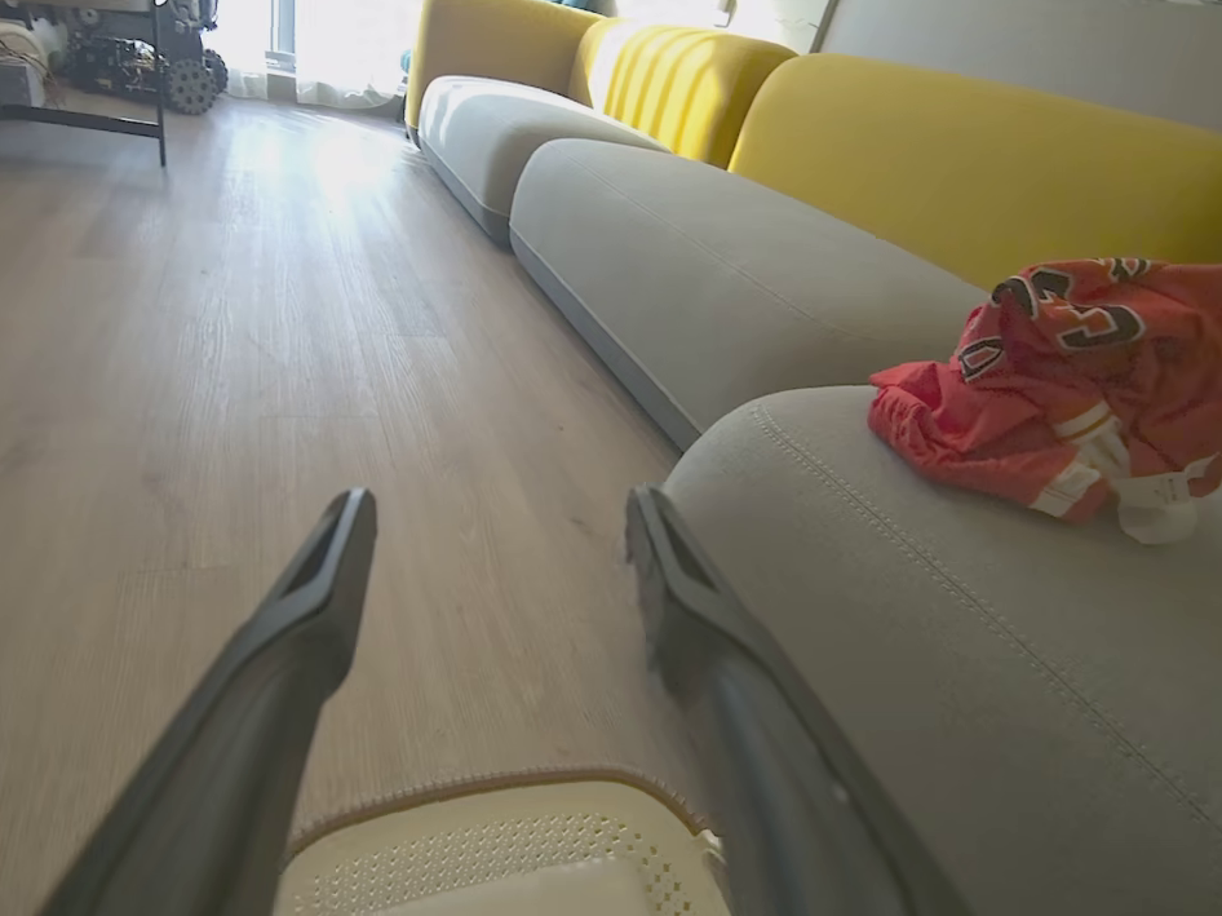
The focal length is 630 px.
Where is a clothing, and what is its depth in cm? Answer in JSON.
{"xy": [1077, 375], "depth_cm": 40.4}
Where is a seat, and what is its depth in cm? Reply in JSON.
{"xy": [987, 659], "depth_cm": 36.2}
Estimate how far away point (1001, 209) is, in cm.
113.1
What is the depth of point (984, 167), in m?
1.161
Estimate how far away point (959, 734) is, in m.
0.362
